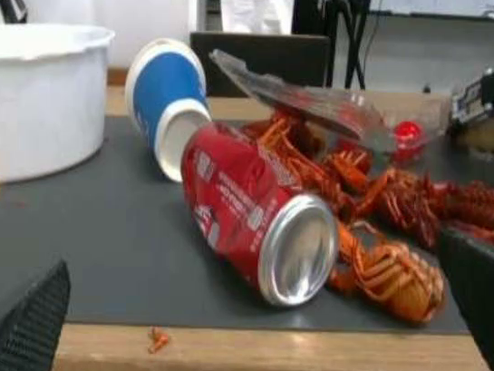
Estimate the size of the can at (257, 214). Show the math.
Actual span ≈ 13.9 cm
Edges: (186, 146), (326, 280)
Span in pixels = √((326 - 186)² + (280 - 146)²) = 194 px
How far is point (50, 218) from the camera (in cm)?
35.7
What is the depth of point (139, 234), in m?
0.340
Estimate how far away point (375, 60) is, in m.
2.831
